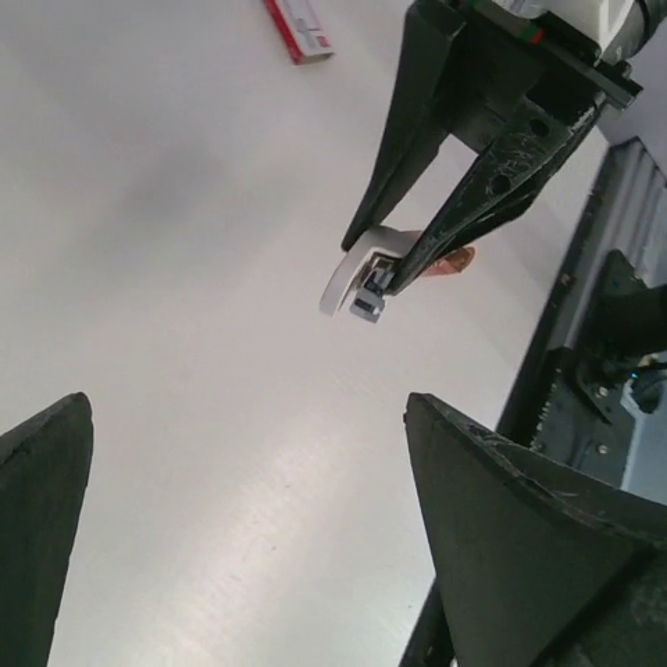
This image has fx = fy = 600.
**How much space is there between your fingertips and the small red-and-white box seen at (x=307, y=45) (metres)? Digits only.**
0.397

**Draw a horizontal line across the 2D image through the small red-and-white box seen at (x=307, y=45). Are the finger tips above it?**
no

